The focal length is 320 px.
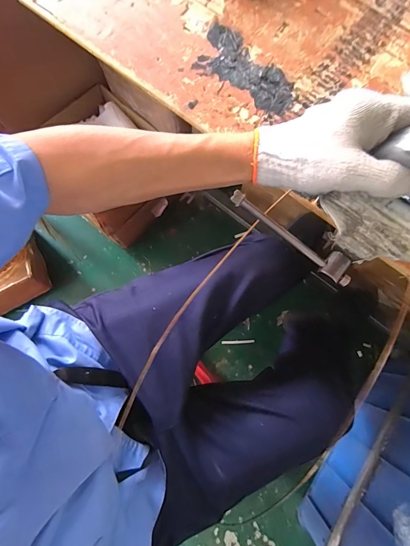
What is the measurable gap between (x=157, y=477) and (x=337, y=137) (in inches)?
18.83

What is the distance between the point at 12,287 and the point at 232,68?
0.983 m

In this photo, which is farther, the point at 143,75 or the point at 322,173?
the point at 143,75

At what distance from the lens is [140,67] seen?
448 mm

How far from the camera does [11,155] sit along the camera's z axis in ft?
0.858

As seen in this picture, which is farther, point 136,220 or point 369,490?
point 136,220

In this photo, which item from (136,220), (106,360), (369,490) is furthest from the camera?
(136,220)

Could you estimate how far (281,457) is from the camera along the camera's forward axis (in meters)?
0.492

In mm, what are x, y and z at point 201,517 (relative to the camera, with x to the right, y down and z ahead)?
(-4, 356, 489)

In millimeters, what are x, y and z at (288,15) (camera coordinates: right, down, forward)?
(127, -391, 457)

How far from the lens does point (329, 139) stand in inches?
9.67

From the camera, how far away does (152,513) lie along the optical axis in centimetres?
44.3

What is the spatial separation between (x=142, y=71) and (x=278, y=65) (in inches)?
7.85

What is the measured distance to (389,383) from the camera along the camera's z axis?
3.034 feet

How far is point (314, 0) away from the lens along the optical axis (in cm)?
46.2

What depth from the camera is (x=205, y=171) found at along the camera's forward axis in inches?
11.35

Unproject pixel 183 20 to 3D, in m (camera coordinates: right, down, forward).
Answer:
(-0.032, -0.384, 0.459)

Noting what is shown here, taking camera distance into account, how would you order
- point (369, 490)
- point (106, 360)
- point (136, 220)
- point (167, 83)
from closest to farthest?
1. point (167, 83)
2. point (106, 360)
3. point (369, 490)
4. point (136, 220)

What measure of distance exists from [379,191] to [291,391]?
0.399m

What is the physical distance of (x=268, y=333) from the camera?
44.17 inches

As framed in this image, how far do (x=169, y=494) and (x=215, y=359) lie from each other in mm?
641

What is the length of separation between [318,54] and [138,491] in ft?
2.186

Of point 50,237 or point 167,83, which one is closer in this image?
point 167,83
